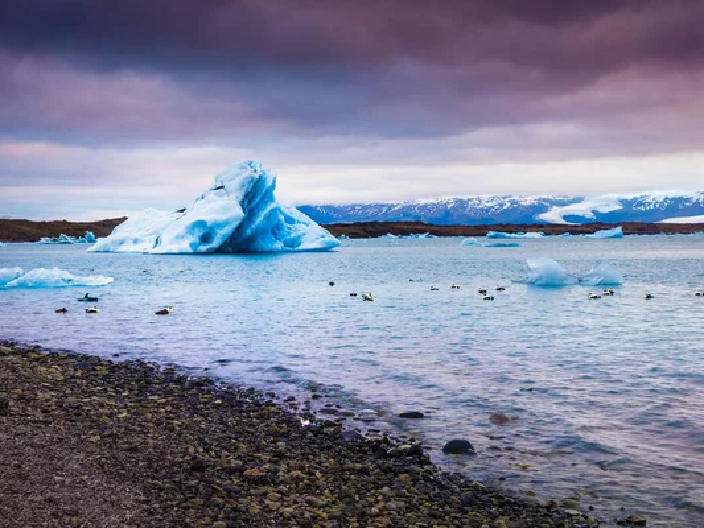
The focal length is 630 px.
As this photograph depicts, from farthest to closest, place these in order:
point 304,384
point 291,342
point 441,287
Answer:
point 441,287 > point 291,342 > point 304,384

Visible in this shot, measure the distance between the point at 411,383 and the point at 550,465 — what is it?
4.91 meters

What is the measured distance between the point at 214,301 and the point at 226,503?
25072mm

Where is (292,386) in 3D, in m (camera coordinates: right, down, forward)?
(-1.21, 2.48, 12.89)

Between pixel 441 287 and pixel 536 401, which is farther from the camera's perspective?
pixel 441 287

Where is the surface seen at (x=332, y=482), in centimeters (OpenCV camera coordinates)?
(-23, 248, 721)

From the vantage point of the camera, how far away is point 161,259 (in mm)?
75912

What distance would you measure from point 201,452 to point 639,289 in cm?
3324

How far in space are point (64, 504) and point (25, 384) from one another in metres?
6.10

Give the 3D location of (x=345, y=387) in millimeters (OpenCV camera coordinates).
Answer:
(-134, 2482, 12757)

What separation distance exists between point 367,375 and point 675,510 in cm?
766

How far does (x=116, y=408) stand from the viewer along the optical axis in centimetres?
975

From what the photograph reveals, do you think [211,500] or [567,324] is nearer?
[211,500]

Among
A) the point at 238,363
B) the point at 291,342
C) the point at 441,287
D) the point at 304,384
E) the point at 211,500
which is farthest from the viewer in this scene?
the point at 441,287

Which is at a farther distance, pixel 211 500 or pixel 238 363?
pixel 238 363

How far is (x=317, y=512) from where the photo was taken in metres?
6.21

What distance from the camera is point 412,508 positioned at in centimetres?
660

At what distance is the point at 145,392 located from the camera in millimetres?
11347

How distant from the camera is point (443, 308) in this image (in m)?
27.3

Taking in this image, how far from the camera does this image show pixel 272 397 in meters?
11.7

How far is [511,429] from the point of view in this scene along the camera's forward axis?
9940 mm

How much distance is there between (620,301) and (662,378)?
17.2m

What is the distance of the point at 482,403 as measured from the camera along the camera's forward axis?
1152 cm
